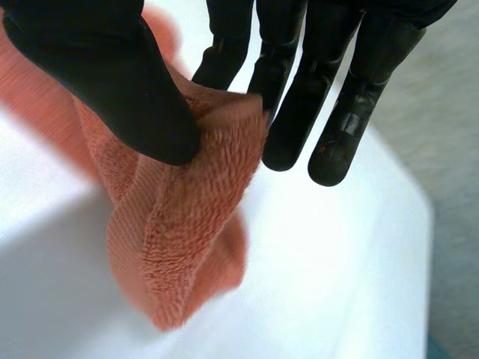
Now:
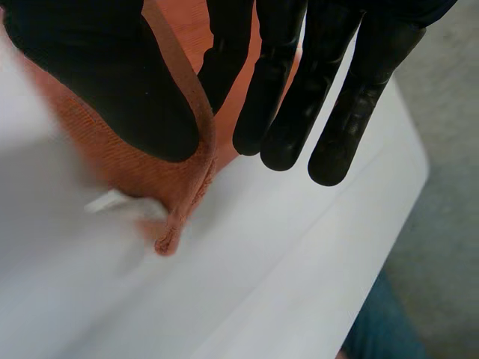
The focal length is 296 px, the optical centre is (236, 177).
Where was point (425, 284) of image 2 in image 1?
[466, 321]
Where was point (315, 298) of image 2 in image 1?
out of view
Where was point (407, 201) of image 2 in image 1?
[425, 245]
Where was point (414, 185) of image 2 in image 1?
[425, 226]
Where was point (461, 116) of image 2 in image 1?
[445, 150]
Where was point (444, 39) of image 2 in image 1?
[407, 88]
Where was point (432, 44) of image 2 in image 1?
[398, 93]
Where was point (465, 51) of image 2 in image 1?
[428, 95]
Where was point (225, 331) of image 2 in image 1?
out of view
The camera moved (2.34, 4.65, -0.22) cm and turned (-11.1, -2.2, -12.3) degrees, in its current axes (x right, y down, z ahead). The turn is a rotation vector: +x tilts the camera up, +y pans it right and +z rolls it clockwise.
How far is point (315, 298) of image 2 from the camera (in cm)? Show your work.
Match in image 1: out of view, so can't triangulate
Estimated depth ~ 31.3 cm
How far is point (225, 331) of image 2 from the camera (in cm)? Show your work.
Match in image 1: out of view, so can't triangulate
Estimated depth ~ 24.2 cm
